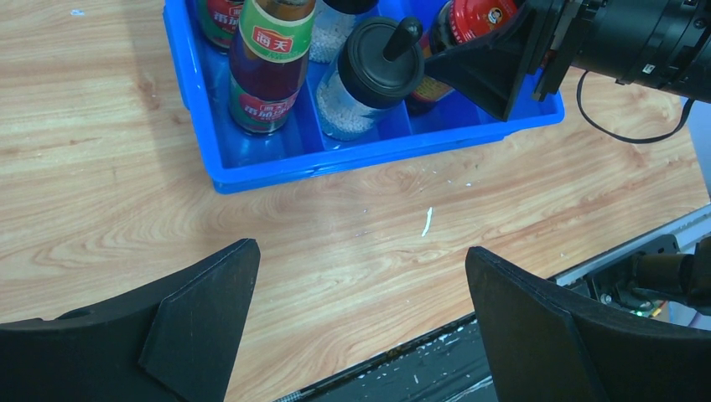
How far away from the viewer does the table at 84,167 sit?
Around 28.0 cm

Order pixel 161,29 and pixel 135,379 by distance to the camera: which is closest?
Pixel 135,379

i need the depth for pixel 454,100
Around 38.3 cm

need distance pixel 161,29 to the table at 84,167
Around 13.5 cm

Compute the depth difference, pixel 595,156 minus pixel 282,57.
Around 29.8 cm

